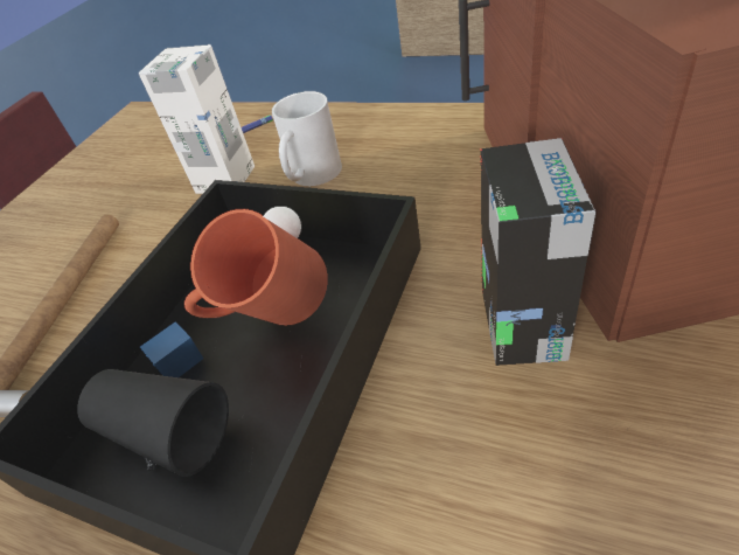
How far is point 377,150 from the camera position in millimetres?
778

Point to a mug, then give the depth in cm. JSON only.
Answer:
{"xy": [245, 266], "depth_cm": 53.7}

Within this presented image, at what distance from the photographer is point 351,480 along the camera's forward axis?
431 mm

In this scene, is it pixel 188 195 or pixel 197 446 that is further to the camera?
pixel 188 195

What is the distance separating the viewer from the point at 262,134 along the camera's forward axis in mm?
868

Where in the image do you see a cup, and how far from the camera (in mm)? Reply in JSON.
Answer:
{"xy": [153, 415], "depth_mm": 413}

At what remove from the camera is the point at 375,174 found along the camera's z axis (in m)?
0.734

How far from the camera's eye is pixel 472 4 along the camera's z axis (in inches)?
24.29

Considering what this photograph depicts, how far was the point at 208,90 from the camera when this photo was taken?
67.1 centimetres

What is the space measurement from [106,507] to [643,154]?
17.52 inches

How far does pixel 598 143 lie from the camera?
1.379 feet

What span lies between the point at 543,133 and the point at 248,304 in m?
0.329

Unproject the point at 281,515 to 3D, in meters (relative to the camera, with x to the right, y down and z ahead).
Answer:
(-0.062, 0.167, 0.367)

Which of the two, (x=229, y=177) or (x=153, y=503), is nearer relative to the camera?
(x=153, y=503)

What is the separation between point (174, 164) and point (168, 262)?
1.067 feet

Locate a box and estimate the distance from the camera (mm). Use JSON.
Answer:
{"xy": [532, 249], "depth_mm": 384}

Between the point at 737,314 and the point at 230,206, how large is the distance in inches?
21.82

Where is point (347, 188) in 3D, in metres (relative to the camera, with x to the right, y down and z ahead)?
(-0.032, -0.122, 0.721)

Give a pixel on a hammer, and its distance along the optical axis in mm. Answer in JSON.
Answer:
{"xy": [27, 340], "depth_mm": 577}

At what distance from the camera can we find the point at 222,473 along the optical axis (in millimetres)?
449

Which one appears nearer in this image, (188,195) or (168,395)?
(168,395)
